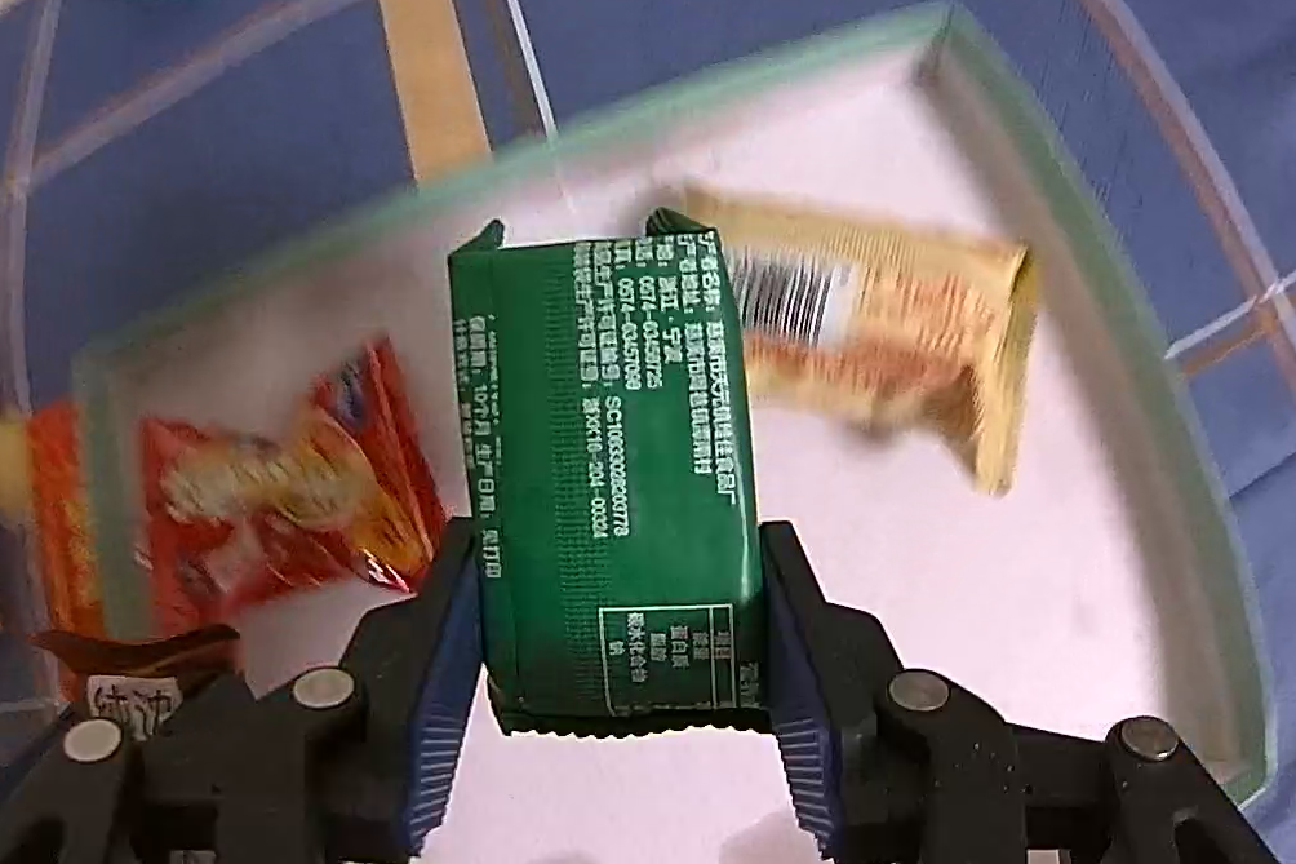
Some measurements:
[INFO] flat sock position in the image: no flat sock in this image
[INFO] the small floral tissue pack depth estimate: not in the image
